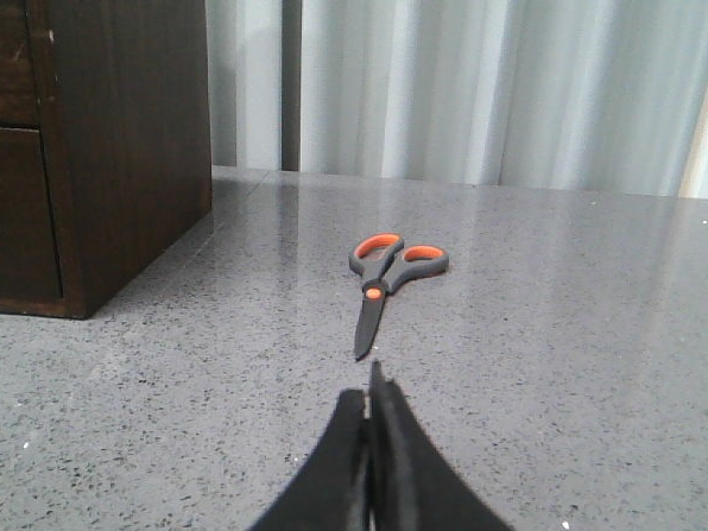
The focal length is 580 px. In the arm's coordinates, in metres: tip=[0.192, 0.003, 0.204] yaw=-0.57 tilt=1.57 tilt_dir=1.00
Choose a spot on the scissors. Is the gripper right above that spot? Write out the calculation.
Scissors: at (384, 282)
Where the gripper would land: below the picture
Gap right in the picture ~ 0.015 m
Gap up in the picture ~ 0.298 m
Picture right, in the arm's axes = (cos(yaw), sin(yaw)) = (cos(-0.57), sin(-0.57)) = (0.842, -0.540)
Picture up, in the arm's axes = (-sin(yaw), cos(yaw)) = (0.540, 0.842)
Move = gap right * picture right + gap up * picture up = 0.015 * (0.842, -0.540) + 0.298 * (0.540, 0.842) = (0.174, 0.243) m
Target = tip + move = (0.192, 0.003) + (0.174, 0.243) = (0.366, 0.246) m
Distance to move = sqrt(0.174**2 + 0.243**2) = 0.299 m
Lined up (within 0.02 m)? 0.299 >= 0.02, so no
